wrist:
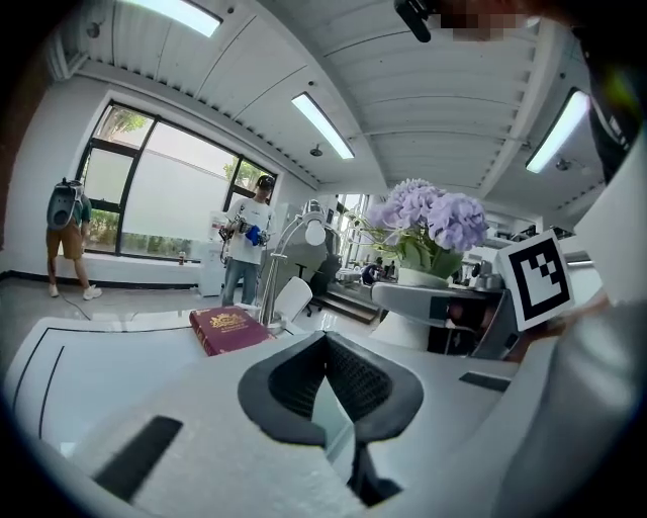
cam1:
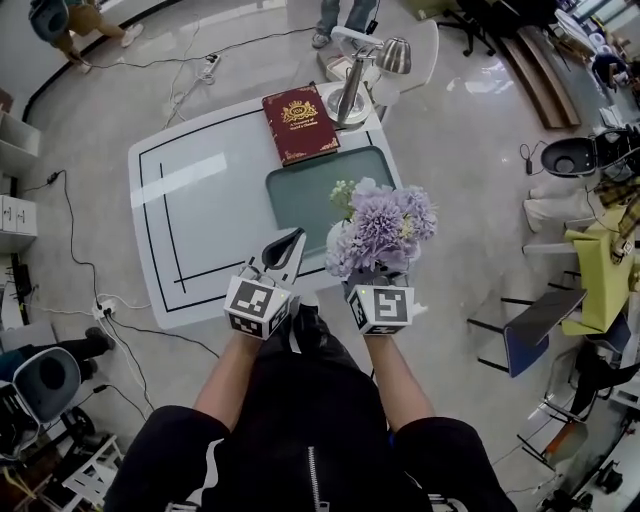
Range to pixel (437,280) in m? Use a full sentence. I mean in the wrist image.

In camera coordinates, pixel (437,280) has a depth of 0.13 metres.

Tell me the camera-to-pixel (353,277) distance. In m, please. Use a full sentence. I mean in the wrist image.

From where the picture was taken, pixel (353,277) is about 4.09 metres away.

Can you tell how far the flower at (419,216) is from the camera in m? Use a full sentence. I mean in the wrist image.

The distance between the lens and the flower at (419,216) is 0.11 metres.

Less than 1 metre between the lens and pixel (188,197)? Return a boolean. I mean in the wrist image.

False

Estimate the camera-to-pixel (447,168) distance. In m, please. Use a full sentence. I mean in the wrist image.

The range from the camera to pixel (447,168) is 1.95 metres.

